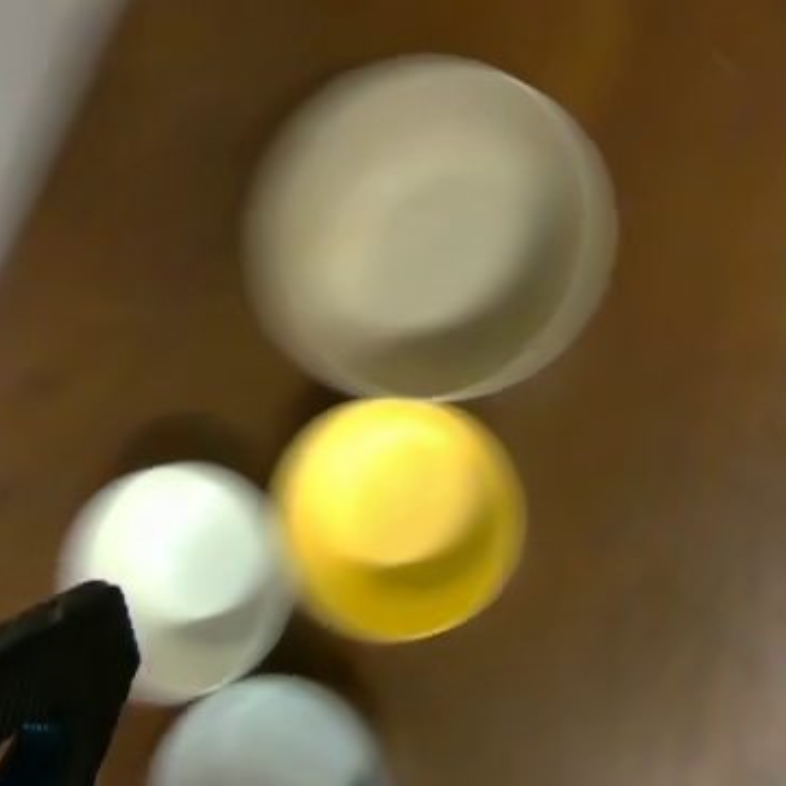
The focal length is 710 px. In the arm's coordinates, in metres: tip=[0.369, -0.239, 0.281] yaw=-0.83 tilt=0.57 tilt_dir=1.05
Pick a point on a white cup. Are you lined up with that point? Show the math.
White cup: at (265, 734)
Where the gripper would land: (568, 518)
Offset right in the picture ≈ -0.169 m
Offset up in the picture ≈ -0.124 m
Picture right, in the arm's axes = (cos(yaw), sin(yaw)) = (cos(-0.83), sin(-0.83)) = (0.675, -0.738)
Picture up, in the arm's axes = (-sin(yaw), cos(yaw)) = (0.738, 0.675)
Move = offset right × picture right + offset up × picture up = -0.169 × (0.675, -0.738) + (-0.124) × (0.738, 0.675) = (-0.206, 0.041) m
Goal = tip + move = (0.369, -0.239) + (-0.206, 0.041) = (0.163, -0.198) m
Distance to move = √((-0.206)² + 0.041²) = 0.210 m
Lined up (within 0.02 m)? 0.210 ≥ 0.02, so no
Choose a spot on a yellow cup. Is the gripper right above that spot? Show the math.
Yellow cup: at (396, 487)
Where the gripper would land: (568, 518)
Offset right in the picture ≈ -0.094 m
Offset up in the picture ≈ 0.014 m
Picture right, in the arm's axes = (cos(yaw), sin(yaw)) = (cos(-0.83), sin(-0.83)) = (0.675, -0.738)
Picture up, in the arm's axes = (-sin(yaw), cos(yaw)) = (0.738, 0.675)
Move = offset right × picture right + offset up × picture up = -0.094 × (0.675, -0.738) + 0.014 × (0.738, 0.675) = (-0.053, 0.079) m
Goal = tip + move = (0.369, -0.239) + (-0.053, 0.079) = (0.316, -0.160) m
Distance to move = √((-0.053)² + 0.079²) = 0.095 m
Lined up (within 0.02 m)? 0.095 ≥ 0.02, so no
